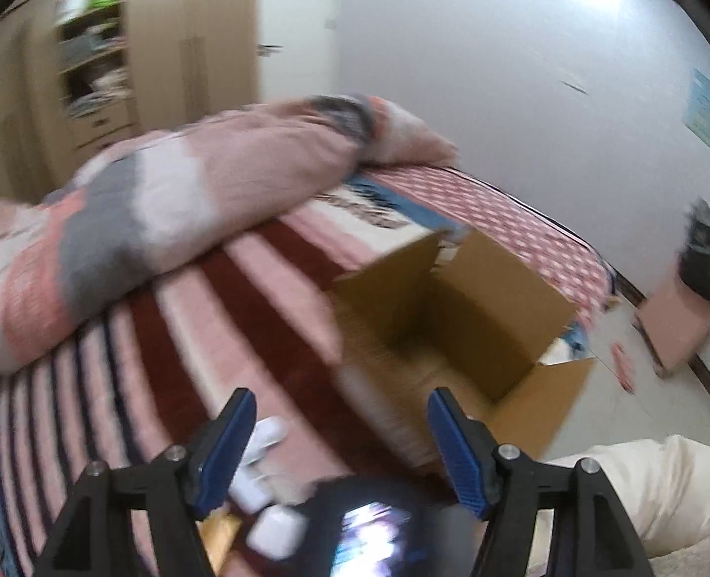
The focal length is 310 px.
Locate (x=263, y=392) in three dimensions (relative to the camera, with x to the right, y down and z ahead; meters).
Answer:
(-0.109, 0.123, 0.333)

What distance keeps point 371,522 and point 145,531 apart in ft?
0.893

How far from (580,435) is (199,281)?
1.240 m

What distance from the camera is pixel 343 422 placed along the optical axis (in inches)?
12.50

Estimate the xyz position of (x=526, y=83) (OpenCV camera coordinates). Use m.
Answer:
(1.035, -1.255, 1.298)

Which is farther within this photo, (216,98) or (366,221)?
(216,98)

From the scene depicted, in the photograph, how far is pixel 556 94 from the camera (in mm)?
1188

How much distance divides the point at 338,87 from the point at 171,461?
3197 millimetres

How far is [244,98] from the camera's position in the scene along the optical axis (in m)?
1.699

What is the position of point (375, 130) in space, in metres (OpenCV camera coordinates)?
(0.057, -0.419, 0.728)

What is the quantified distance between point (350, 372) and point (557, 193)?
1880 millimetres

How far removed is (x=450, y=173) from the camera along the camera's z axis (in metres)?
0.874

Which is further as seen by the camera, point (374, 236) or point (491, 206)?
point (491, 206)

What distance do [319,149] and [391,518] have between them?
0.692 m

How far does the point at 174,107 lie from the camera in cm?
140.5

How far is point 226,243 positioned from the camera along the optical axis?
1.825 ft

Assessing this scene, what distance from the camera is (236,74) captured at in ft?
5.040

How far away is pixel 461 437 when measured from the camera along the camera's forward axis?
0.274 ft

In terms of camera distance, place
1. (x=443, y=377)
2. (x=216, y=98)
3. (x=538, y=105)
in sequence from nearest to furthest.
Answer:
(x=443, y=377)
(x=538, y=105)
(x=216, y=98)

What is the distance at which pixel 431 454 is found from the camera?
0.229 meters

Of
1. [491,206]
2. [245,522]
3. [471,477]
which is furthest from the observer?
[491,206]

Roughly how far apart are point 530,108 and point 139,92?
233.0 centimetres

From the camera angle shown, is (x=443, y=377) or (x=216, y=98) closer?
(x=443, y=377)
